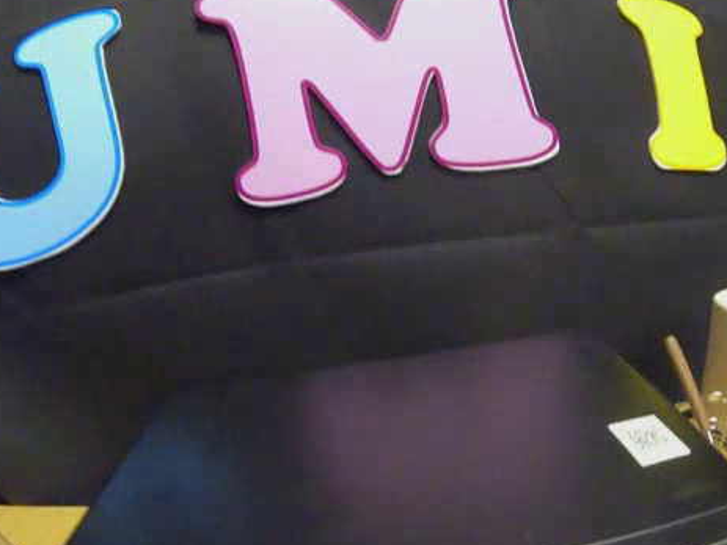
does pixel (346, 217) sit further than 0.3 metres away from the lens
Yep
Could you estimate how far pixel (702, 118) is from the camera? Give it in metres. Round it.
0.55 metres
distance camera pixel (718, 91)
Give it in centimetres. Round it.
55 centimetres
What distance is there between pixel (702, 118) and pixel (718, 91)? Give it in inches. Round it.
3 inches
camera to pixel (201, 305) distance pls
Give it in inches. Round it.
21 inches
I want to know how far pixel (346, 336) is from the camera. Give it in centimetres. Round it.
57 centimetres
